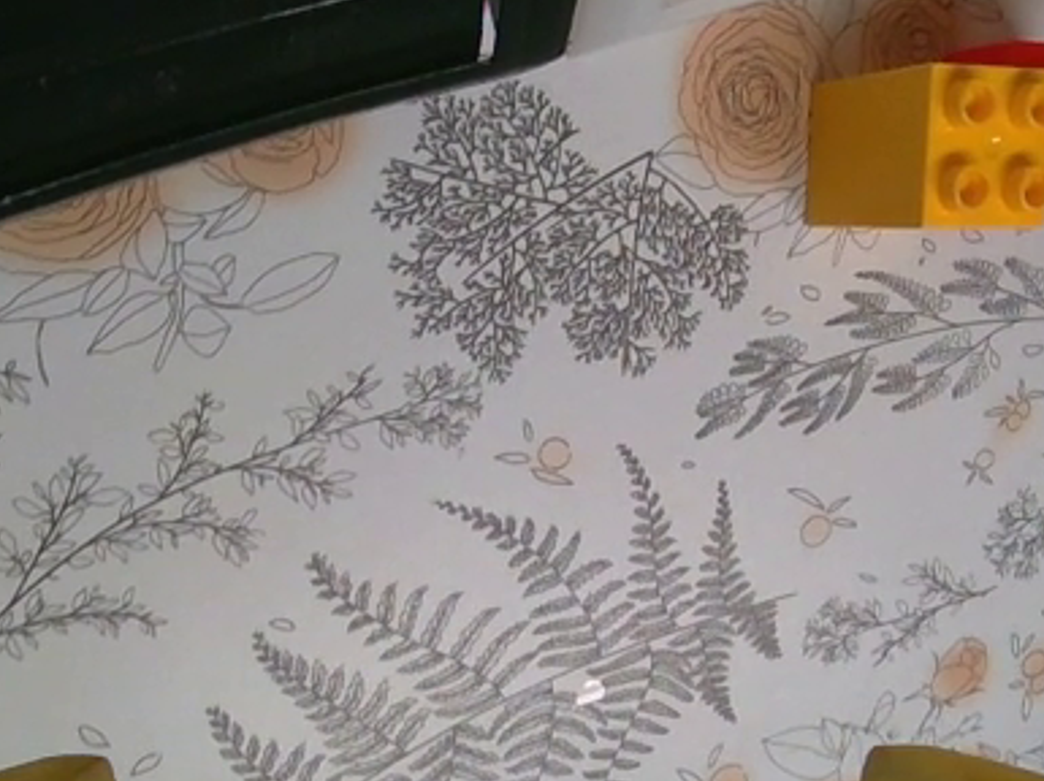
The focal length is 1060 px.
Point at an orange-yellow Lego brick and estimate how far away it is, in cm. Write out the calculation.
Location: (923, 145)
Edge pixels: (934, 66), (934, 226)
Apparent size = 226 - 66 = 160 px
True size ≈ 3.0 cm
Depth = focal length * true size / apparent size = 1060 * 3.0 / 160 = 19.9 cm
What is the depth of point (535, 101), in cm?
21.7
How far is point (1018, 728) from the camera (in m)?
0.291
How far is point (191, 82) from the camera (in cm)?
15.8
